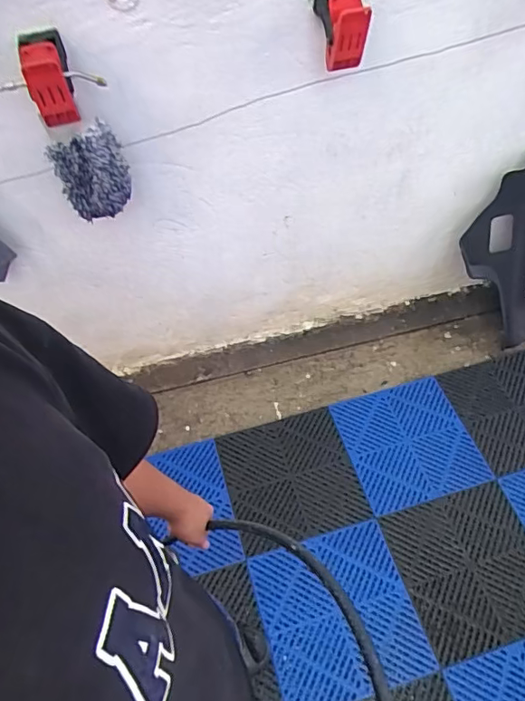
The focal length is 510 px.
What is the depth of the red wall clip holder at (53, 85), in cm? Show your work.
Edges: (39, 38), (60, 126)
Physical size ≈ 18.3 cm
Size in pixels = √((60 − 39)² + (126 − 38)²) = 90 px
Depth = focal length × physical size ÷ size in pixels = 510 × 18.3 ÷ 90 = 103.7 cm
